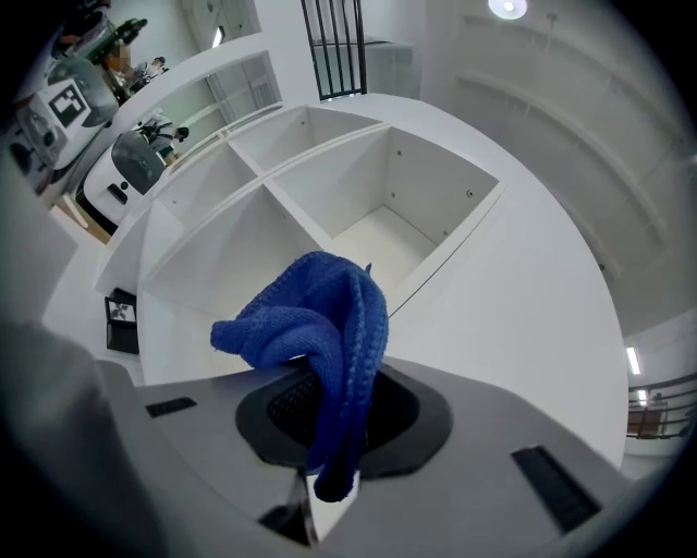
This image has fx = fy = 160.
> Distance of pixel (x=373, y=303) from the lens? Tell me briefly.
Maybe 8.3 centimeters.
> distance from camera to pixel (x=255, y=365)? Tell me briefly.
8.4 centimeters, roughly.
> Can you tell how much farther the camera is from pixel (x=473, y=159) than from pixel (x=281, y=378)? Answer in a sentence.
It's 15.1 centimeters farther away.
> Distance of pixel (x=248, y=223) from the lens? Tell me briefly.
Roughly 26.3 centimeters from the viewpoint.
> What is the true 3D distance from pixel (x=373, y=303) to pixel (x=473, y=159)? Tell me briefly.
About 33.6 centimeters apart.
